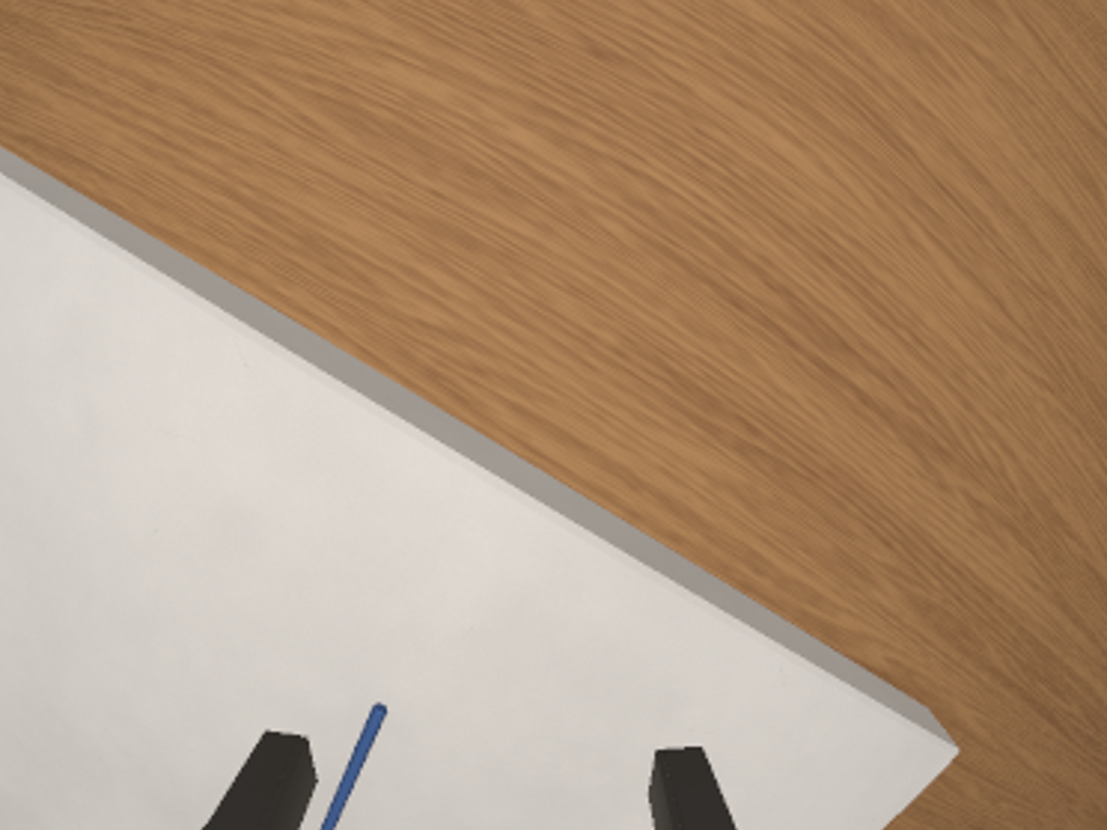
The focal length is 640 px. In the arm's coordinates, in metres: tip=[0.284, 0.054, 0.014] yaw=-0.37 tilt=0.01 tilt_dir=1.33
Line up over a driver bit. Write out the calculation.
Driver bit: pixel (349, 774)
Where the gripper would land: (488, 689)
Gap right in the picture ≈ -0.040 m
Gap up in the picture ≈ -0.032 m
Picture right, in the arm's axes = (cos(yaw), sin(yaw)) = (cos(-0.37), sin(-0.37)) = (0.932, -0.362)
Picture up, in the arm's axes = (-sin(yaw), cos(yaw)) = (0.362, 0.932)
Move = gap right × picture right + gap up × picture up = -0.040 × (0.932, -0.362) + (-0.032) × (0.362, 0.932) = (-0.049, -0.015) m
Target = tip + move = (0.284, 0.054) + (-0.049, -0.015) = (0.235, 0.039) m
Length of the move = √((-0.049)² + (-0.015)²) = 0.051 m
Already lined up (within 0.02 m)? 0.051 ≥ 0.02, so no
